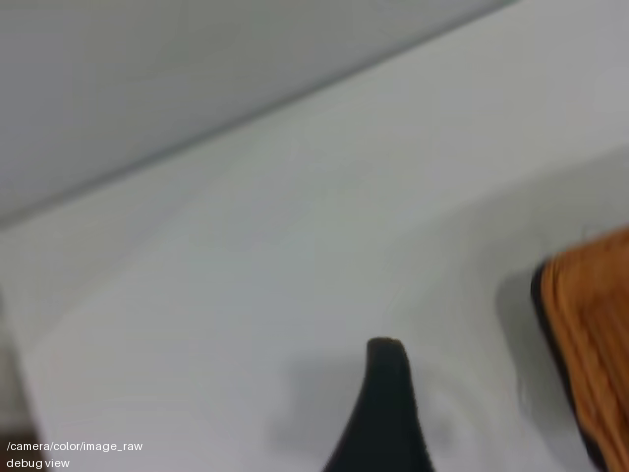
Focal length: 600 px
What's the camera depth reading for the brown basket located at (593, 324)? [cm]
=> ~54.1 cm
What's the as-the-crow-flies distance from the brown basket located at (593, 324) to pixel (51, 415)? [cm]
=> ~54.0 cm
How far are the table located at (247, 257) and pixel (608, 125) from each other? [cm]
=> ~40.0 cm
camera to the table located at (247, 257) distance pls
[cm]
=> ~64.2 cm
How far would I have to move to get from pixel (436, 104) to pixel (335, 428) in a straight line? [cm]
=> ~35.7 cm
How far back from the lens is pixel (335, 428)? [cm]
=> ~59.4 cm
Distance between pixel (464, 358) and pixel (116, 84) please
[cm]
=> ~42.2 cm
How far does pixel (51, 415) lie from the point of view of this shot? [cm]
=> ~63.0 cm
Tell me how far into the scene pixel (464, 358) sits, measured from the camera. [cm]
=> ~59.4 cm
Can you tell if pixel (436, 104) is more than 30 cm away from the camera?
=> Yes
